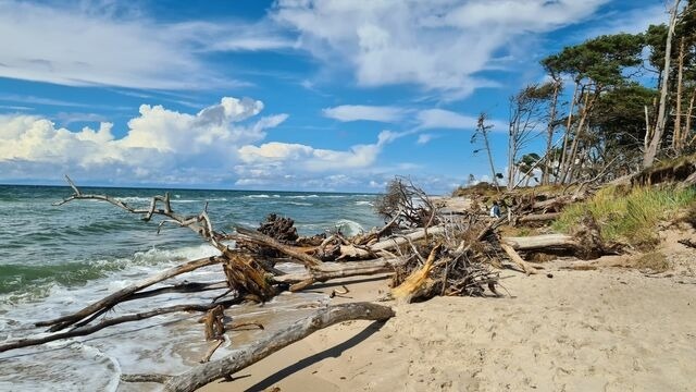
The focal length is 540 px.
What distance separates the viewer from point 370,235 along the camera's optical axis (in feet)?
35.6

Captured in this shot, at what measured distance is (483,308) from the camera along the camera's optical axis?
5801mm

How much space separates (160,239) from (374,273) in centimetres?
1093

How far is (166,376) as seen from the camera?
443 centimetres

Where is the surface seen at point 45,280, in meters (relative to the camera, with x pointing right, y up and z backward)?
(-5.83, -1.62, -10.32)

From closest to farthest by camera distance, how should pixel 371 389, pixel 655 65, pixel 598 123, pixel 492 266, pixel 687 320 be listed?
pixel 371 389, pixel 687 320, pixel 492 266, pixel 655 65, pixel 598 123

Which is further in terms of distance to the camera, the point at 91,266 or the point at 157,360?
the point at 91,266

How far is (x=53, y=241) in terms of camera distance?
15930 millimetres

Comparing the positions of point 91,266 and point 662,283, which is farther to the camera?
point 91,266

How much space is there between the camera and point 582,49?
2830 centimetres

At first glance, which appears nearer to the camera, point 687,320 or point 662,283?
point 687,320

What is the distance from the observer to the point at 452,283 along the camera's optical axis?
6.75m

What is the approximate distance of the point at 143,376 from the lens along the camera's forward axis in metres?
4.48

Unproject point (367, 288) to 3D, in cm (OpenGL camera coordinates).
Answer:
(30, -145, -846)

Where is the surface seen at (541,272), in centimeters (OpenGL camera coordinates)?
(296, -118, -823)

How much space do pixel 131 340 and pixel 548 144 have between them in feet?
92.5

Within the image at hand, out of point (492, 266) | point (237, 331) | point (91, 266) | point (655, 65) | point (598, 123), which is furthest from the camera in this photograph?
point (598, 123)

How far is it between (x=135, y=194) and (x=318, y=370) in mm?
72461

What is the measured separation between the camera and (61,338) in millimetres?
6352

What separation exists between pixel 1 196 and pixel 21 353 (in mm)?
47871

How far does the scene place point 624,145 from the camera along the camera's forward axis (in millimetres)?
32250

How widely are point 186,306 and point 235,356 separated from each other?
10.7ft

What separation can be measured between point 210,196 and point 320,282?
64.8 meters
